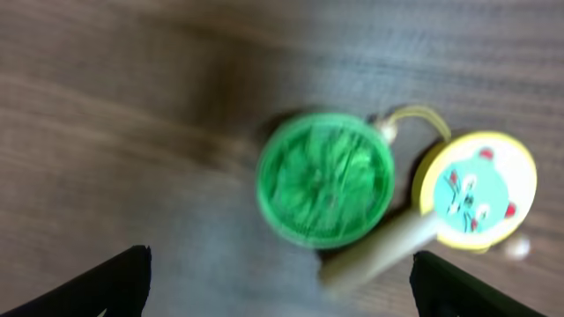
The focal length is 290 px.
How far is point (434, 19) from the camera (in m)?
0.112
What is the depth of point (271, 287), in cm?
14.5
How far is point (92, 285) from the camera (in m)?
0.067
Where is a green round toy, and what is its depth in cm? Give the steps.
Position in the image: (326, 176)
Opposite edges: (257, 180), (393, 180)
Size in the image = 393 − 257 = 136 px
Physical size ≈ 5.0 cm
Depth = focal length × physical size ÷ size in the image = 290 × 5.0 ÷ 136 = 10.7 cm
